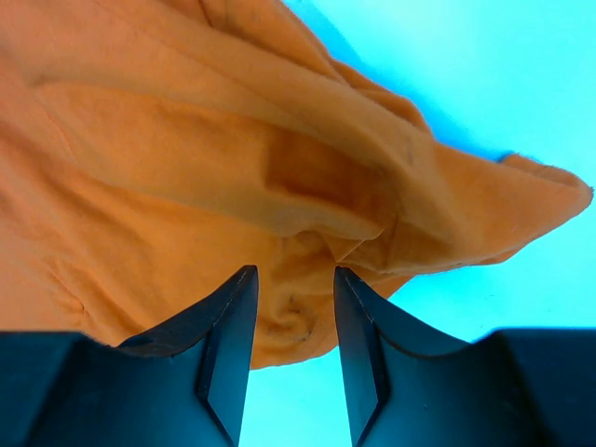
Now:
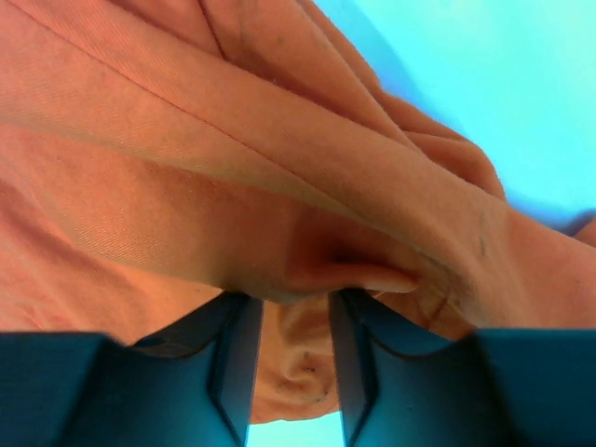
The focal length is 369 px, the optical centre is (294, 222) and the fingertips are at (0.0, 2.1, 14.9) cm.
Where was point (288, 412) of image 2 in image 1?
[277, 355]
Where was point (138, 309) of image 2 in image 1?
[147, 259]
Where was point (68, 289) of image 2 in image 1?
[88, 239]
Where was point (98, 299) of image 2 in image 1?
[113, 248]
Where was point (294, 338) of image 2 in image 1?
[280, 277]
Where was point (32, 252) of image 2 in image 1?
[60, 206]
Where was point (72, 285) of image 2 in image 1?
[92, 235]
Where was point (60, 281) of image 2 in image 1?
[82, 232]
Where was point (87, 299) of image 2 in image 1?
[104, 249]
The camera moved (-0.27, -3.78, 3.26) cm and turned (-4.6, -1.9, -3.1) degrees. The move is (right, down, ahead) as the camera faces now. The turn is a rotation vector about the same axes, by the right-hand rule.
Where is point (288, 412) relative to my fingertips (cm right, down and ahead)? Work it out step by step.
In image 1: (277, 355)
Lens distortion: small
Corrected for the turn = (277, 355) rotated by (4.6, 1.9, 3.1) degrees = (283, 322)
Parallax in y = 322 - 412 = -90 px
Pixels from centre = 322 - 222 = 100 px
Depth = (focal length · move down - pixels from centre · move ahead) / parallax = (369 · (-3.78) - 100 · 3.26) / (-90) = (-1394.82 - 326) / (-90) = -1720.82 / (-90) = 19.1 cm
Right of the camera ≈ -0.3 cm
Down from the camera ≈ 10.0 cm
From the fingertips = (right, down, depth) - fingertips = (-0.3, 10.0, 19.1) - (0.0, 2.1, 14.9) = (-0.3, 7.9, 4.2) cm
Would closing now pinch that exact spot? no
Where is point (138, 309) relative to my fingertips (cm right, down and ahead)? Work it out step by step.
In image 1: (147, 259)
Lens distortion: small
Corrected for the turn = (147, 259) rotated by (4.6, 1.9, 3.1) degrees = (161, 221)
Parallax in y = 221 - 309 = -88 px
Pixels from centre = 221 - 222 = -1 px
Depth = (focal length · move down - pixels from centre · move ahead) / parallax = (369 · (-3.78) - (-1) · 3.26) / (-88) = (-1394.82 - (-3.26)) / (-88) = -1391.56 / (-88) = 15.8 cm
Right of the camera = (x - centre x) · depth / focal length = (138 - 294) · 15.8 / 369 = -6.7 cm
Down from the camera = (y - centre y) · depth / focal length = (309 - 222) · 15.8 / 369 = 3.7 cm
From the fingertips = (right, down, depth) - fingertips = (-6.7, 3.7, 15.8) - (0.0, 2.1, 14.9) = (-6.7, 1.6, 0.9) cm
Would closing now pinch that exact spot? no
